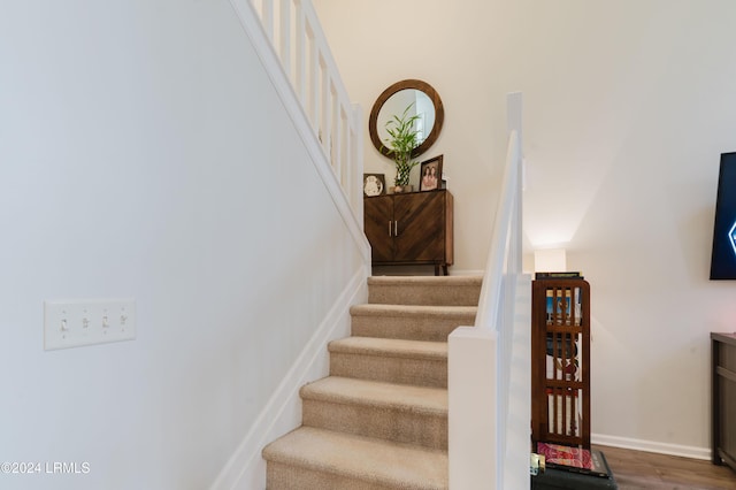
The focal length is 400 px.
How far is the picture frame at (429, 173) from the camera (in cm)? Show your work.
Edge pixels: (432, 157), (431, 190)
Actual size ≈ 28.6 cm
Apparent size = √((432 - 431)² + (190 - 157)²) = 33 px
Distance from the camera = focal length · actual size / apparent size = 400 · 28.6 / 33 = 346.7 cm
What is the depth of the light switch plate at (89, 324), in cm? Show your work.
Edge pixels: (43, 325), (135, 322)
Actual size ≈ 24.7 cm
Apparent size = √((135 - 43)² + (325 - 322)²) = 92 px
Distance from the camera = focal length · actual size / apparent size = 400 · 24.7 / 92 = 107.4 cm
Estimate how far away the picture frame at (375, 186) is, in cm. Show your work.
Edge pixels: (372, 173), (372, 196)
Actual size ≈ 21.9 cm
Apparent size = 196 - 173 = 23 px
Distance from the camera = focal length · actual size / apparent size = 400 · 21.9 / 23 = 380.9 cm
